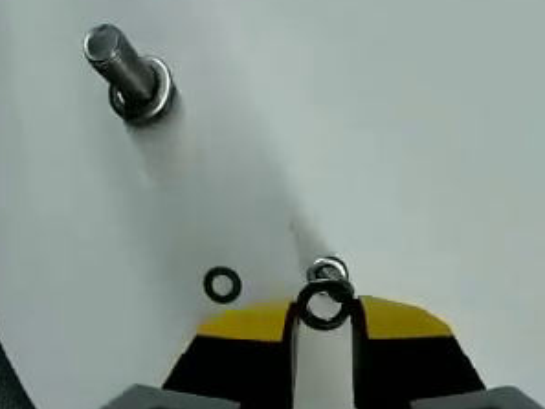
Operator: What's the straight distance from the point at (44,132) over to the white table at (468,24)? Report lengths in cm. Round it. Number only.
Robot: 28
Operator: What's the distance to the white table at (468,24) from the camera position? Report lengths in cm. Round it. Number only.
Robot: 20
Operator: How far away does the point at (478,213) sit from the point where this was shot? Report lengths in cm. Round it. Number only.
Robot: 20
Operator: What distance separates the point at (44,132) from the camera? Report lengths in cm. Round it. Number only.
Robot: 21
